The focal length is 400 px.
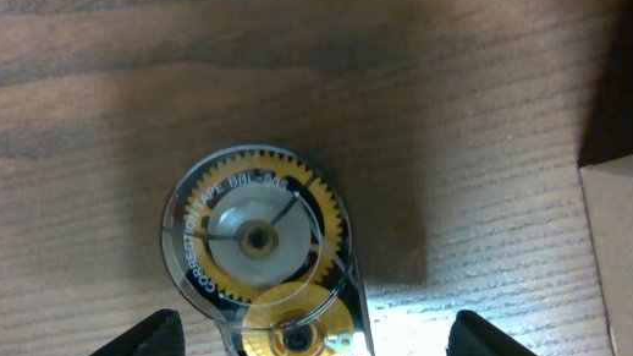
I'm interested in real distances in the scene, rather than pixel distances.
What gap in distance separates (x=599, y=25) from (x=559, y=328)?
0.267 ft

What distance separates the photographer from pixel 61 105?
0.343 feet

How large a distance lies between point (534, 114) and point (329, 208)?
0.059 metres

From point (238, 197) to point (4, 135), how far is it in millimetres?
68

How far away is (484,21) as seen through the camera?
101mm

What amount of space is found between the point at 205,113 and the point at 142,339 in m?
0.056

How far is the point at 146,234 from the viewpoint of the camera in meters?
0.108

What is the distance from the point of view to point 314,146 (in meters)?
0.105

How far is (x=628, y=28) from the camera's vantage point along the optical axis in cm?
10.0

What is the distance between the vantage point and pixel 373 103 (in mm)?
103

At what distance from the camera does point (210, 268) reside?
3.84 inches

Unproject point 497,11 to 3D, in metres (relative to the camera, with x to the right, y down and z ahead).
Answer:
(0.045, -0.041, 0.100)

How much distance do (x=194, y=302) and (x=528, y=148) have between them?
0.095m

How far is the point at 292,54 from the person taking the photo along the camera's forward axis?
4.02 inches

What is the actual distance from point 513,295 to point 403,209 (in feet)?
0.130

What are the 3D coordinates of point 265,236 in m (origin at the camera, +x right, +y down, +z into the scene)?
(-0.012, 0.014, 0.097)

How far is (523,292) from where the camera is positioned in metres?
0.109

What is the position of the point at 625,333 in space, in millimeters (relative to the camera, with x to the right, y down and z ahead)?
(83, 42, 105)
